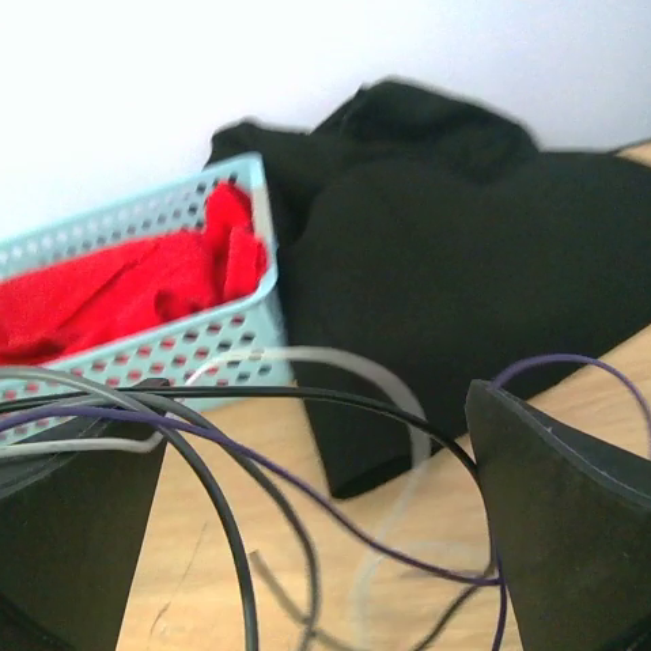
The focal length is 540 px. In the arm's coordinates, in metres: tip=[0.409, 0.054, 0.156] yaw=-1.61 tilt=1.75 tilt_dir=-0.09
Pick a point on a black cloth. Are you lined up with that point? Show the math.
Black cloth: at (447, 253)
Where the gripper would land, going straight down: (424, 609)
Gap right in the image ≈ 0.051 m
Gap up in the image ≈ 0.210 m
Image right, in the arm's axes = (cos(yaw), sin(yaw)) = (cos(-1.61), sin(-1.61)) = (-0.039, -0.999)
Image up, in the arm's axes = (-sin(yaw), cos(yaw)) = (0.999, -0.039)
Move = gap right * image right + gap up * image up = 0.051 * (-0.039, -0.999) + 0.210 * (0.999, -0.039) = (0.208, -0.059) m
Target = tip + move = (0.409, 0.054) + (0.208, -0.059) = (0.617, -0.005) m
Length of the move = sqrt(0.208^2 + (-0.059)^2) = 0.216 m
Lined up (within 0.02 m)? 0.216 >= 0.02, so no
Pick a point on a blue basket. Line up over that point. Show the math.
Blue basket: at (170, 351)
Where the gripper would land, going straight down: (424, 609)
Gap right in the image ≈ -0.120 m
Gap up in the image ≈ 0.132 m
Image right, in the arm's axes = (cos(yaw), sin(yaw)) = (cos(-1.61), sin(-1.61)) = (-0.039, -0.999)
Image up, in the arm's axes = (-sin(yaw), cos(yaw)) = (0.999, -0.039)
Move = gap right * image right + gap up * image up = -0.120 * (-0.039, -0.999) + 0.132 * (0.999, -0.039) = (0.137, 0.115) m
Target = tip + move = (0.409, 0.054) + (0.137, 0.115) = (0.546, 0.169) m
Length of the move = sqrt(0.137^2 + 0.115^2) = 0.179 m
Lined up already (within 0.02 m)? 0.179 >= 0.02, so no
